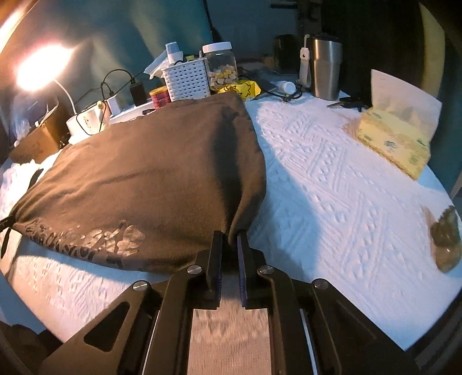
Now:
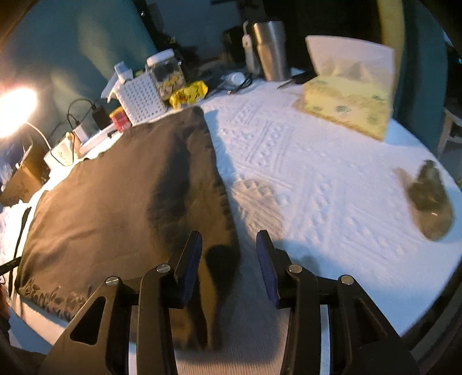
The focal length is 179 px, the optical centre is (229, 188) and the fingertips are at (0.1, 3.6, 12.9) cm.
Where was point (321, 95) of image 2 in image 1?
[375, 128]
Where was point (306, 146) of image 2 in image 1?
[358, 172]
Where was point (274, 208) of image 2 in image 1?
[334, 223]
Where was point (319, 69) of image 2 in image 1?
[375, 102]
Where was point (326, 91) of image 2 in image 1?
[380, 125]
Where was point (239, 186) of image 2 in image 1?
[303, 197]
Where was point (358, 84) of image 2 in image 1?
[407, 126]
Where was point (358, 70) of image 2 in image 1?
[410, 113]
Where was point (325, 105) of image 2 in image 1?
[376, 137]
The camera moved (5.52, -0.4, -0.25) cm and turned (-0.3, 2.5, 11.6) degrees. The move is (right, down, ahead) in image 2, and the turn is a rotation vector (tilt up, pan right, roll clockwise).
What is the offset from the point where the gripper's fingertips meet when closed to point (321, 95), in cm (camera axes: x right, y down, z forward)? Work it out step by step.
Match in image 1: (375, 128)
Lens distortion: too large to triangulate
Depth: about 18.5 cm
Right of the camera: about 11.9 cm
Down from the camera: about -11.9 cm
From the fingertips = (right, down, depth) - fingertips = (11.9, -11.9, 18.5) - (0.1, 3.6, 12.9) = (11.8, -15.5, 5.6) cm
Would closing now pinch that exact spot? no
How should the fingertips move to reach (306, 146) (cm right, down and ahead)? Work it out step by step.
Match in image 1: (358, 172)
Lens distortion: too large to triangulate
Depth: about 18.3 cm
Right of the camera: about 8.7 cm
Down from the camera: about -4.6 cm
From the fingertips = (right, down, depth) - fingertips = (8.7, -4.6, 18.3) - (0.1, 3.6, 12.9) = (8.6, -8.2, 5.4) cm
Would closing now pinch that exact spot? no
